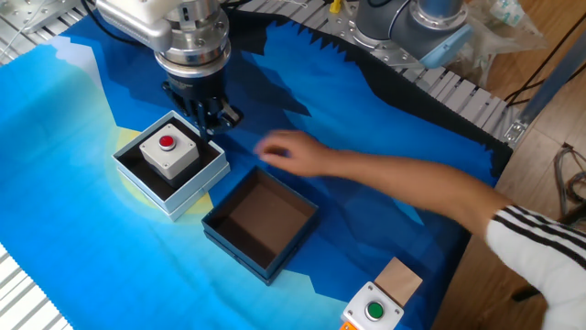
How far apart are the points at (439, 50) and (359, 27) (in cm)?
22.1
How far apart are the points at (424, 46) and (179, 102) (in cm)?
53.2
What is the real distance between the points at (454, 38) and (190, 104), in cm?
55.4
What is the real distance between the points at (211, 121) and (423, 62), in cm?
51.9
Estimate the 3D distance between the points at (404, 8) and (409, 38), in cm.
6.2
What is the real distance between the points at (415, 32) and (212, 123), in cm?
49.5
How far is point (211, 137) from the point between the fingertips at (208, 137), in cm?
2.4
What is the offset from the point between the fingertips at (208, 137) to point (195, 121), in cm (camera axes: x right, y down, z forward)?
-1.0, -2.0, -4.2
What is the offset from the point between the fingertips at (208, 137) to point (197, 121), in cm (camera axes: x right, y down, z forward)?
-0.7, -1.9, -4.5
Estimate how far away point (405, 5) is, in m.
0.886
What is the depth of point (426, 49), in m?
0.871
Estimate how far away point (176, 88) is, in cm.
51.7
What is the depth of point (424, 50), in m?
0.877
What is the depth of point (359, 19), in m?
0.985
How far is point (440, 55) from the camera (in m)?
0.857
